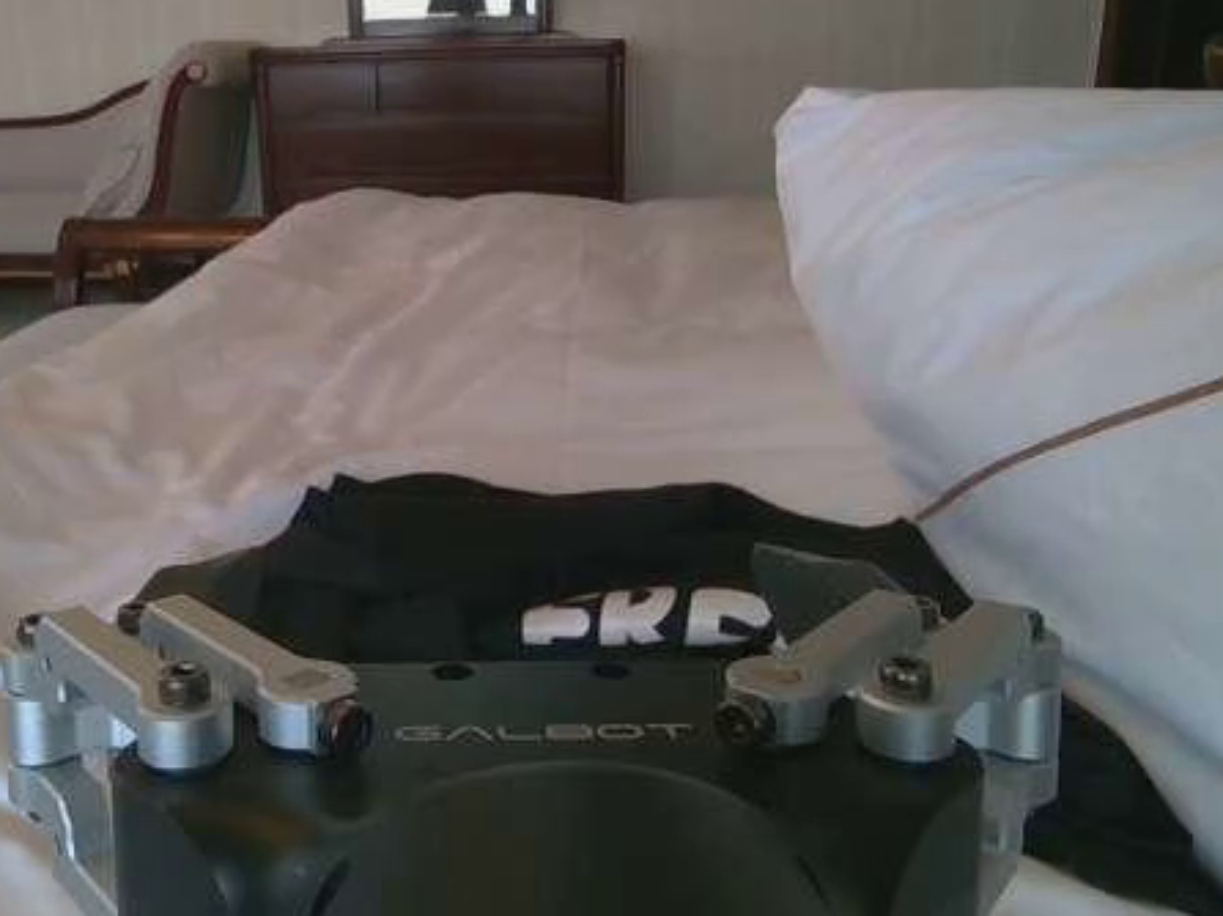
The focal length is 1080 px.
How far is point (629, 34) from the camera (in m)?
3.61
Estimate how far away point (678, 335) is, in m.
1.00
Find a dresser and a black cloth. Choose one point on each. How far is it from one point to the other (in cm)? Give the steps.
Dresser: at (456, 116), depth ≈ 329.0 cm
Black cloth: at (412, 569), depth ≈ 52.0 cm
Gap in the image plane ≈ 74.0 cm
Depth gap = 329.0 − 52.0 = 277.0 cm
Straight-line distance = √(gap in the image plane² + depth gap²) = √(74.0² + 277.0²) = 286.7 cm
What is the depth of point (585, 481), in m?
0.70
